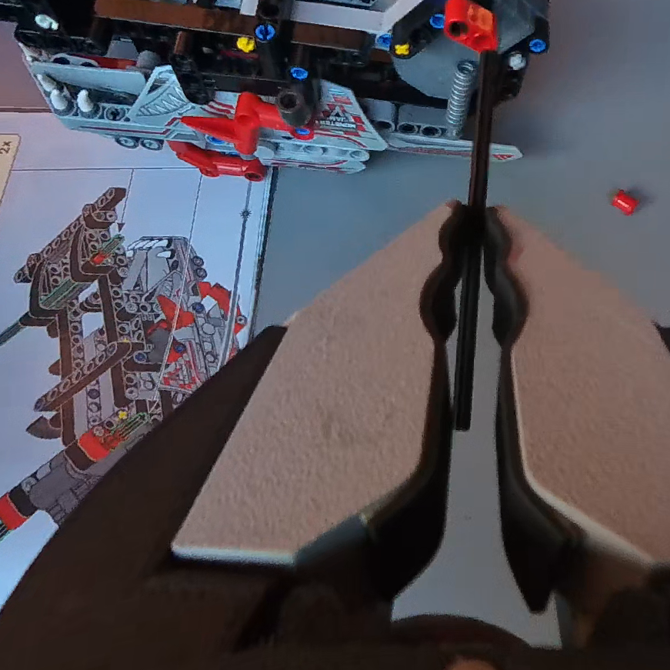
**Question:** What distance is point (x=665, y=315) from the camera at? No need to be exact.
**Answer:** Estimated at 20 centimeters.

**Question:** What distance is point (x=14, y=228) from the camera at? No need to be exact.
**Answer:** Estimated at 26 centimeters.

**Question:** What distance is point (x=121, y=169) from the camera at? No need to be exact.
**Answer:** Estimated at 26 centimeters.

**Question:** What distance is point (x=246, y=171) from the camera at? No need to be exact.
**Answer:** Estimated at 24 centimeters.

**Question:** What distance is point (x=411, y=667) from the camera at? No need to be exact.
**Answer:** Estimated at 6 centimeters.

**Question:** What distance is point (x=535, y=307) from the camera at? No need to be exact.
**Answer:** Estimated at 9 centimeters.

